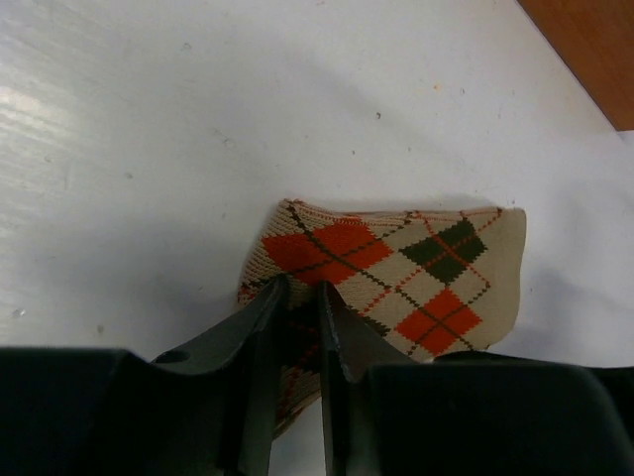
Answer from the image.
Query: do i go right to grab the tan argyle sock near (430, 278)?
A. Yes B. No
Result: A
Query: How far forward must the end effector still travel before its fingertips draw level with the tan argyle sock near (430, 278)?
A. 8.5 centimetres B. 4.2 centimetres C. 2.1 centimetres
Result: C
